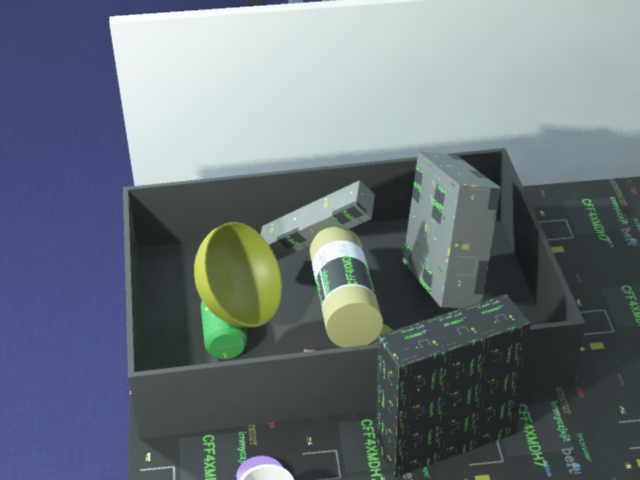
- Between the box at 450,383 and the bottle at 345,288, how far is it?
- 0.21 meters
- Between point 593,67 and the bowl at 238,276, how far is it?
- 0.82 meters
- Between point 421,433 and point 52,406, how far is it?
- 1.53 meters
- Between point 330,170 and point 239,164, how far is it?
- 0.38 meters
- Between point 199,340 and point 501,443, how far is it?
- 0.46 meters
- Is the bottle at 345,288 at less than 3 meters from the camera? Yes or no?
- yes
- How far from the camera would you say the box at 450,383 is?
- 1.44 meters
